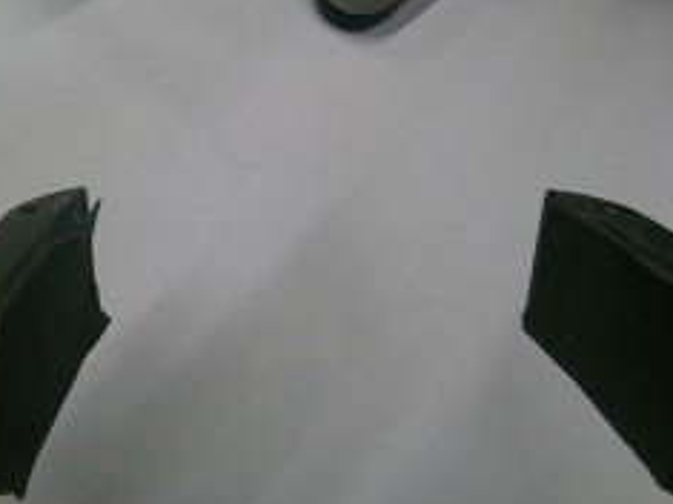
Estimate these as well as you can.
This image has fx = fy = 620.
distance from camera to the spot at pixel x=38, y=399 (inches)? 2.9 inches.
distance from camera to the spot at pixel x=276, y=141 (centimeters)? 15.9 centimeters.
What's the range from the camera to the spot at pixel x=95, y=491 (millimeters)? 111 millimeters.
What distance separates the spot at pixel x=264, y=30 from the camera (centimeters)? 17.5 centimeters.
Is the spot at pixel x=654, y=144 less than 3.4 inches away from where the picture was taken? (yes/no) No.
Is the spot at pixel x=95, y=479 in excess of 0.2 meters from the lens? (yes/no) No.
